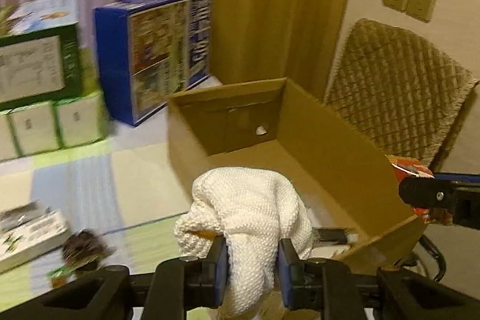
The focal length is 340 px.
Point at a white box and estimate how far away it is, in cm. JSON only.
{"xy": [34, 121], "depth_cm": 48.9}
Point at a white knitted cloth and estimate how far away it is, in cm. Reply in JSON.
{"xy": [252, 205], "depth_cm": 15.3}
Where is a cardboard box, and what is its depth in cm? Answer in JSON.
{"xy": [152, 40], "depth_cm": 57.9}
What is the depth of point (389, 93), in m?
0.861
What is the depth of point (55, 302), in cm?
7.2
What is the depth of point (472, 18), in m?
0.644
